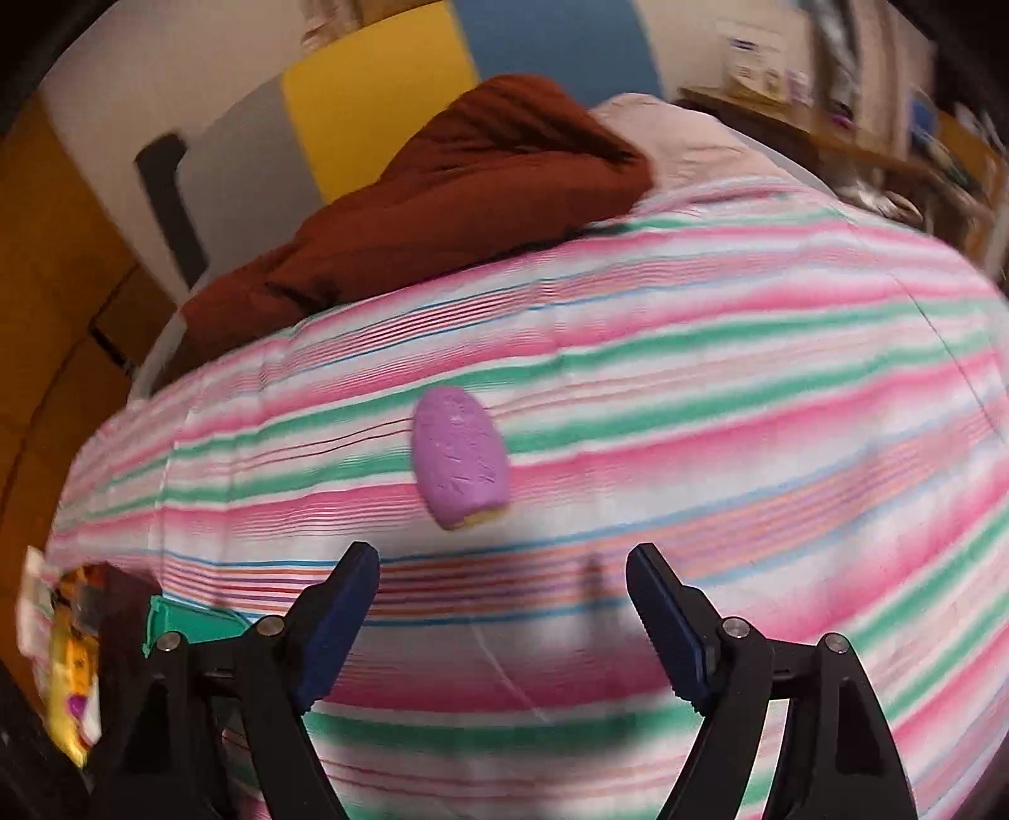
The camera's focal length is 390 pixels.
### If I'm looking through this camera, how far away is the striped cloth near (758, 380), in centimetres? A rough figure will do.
17 centimetres

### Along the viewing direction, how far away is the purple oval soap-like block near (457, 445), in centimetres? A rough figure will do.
17 centimetres

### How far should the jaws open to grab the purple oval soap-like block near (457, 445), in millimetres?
41 millimetres

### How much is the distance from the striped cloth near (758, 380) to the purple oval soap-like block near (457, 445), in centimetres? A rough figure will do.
16 centimetres

